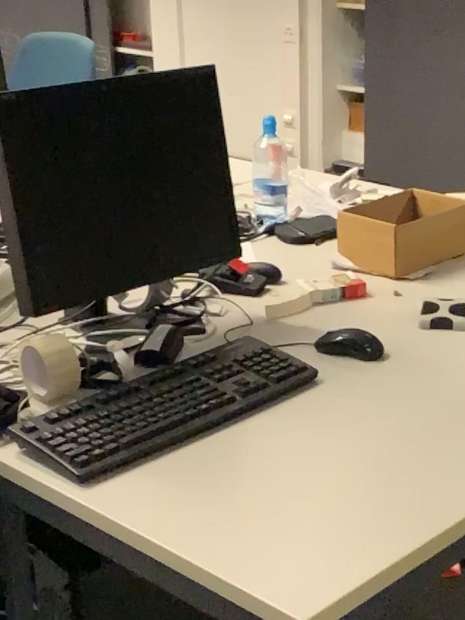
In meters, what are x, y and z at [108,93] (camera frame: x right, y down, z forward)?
(-0.20, -0.35, 1.95)

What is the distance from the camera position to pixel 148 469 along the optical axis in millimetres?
1627

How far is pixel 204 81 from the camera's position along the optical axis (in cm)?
217

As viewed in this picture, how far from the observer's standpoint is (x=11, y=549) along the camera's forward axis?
1.92 m

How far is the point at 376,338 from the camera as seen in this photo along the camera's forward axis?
2.01 metres

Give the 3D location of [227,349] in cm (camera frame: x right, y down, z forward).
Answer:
(-1, 6, 196)

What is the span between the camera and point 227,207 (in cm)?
223

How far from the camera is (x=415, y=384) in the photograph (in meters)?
1.85

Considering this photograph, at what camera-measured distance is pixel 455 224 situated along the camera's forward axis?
7.91ft

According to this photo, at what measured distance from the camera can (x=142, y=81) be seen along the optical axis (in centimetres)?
201

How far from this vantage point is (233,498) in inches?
60.8
